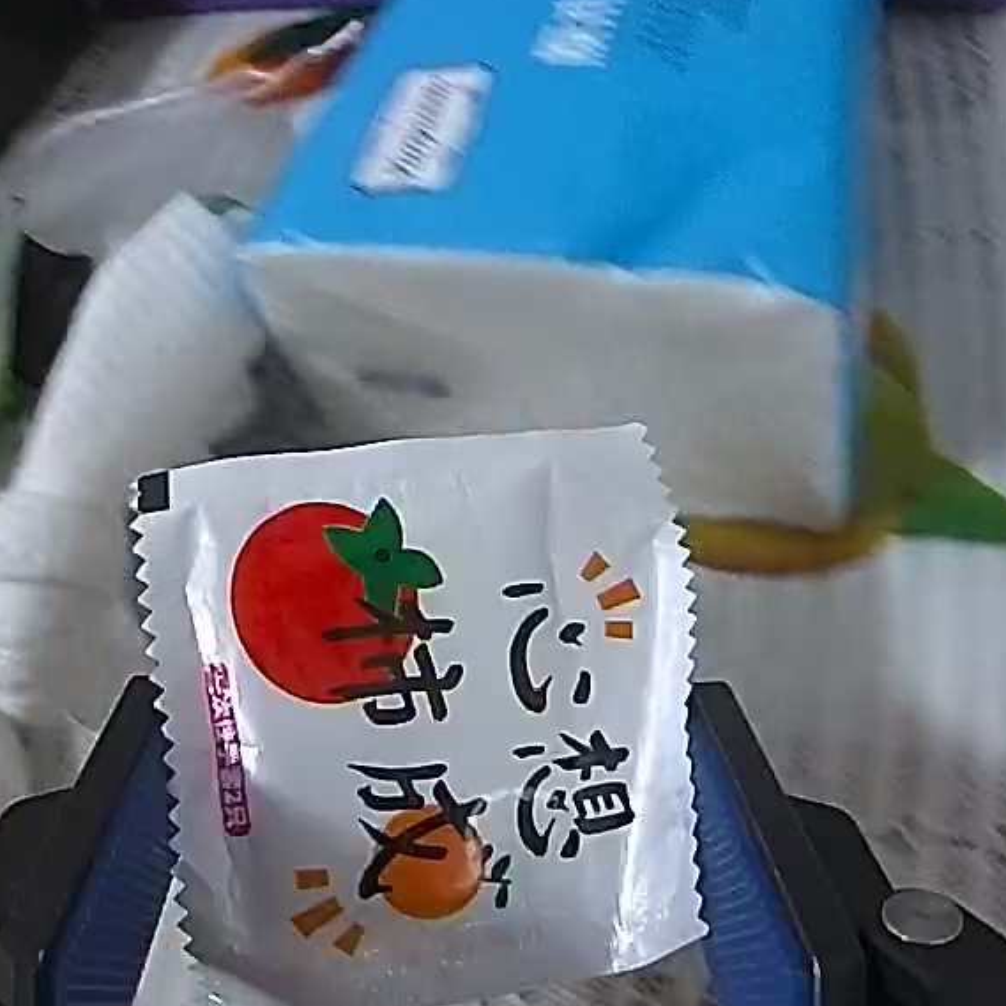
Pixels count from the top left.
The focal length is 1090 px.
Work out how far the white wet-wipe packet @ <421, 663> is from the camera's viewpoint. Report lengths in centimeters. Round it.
11
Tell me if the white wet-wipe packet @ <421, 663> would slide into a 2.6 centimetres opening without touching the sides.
No
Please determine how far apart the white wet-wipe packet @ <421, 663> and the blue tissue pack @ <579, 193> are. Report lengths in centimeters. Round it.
7
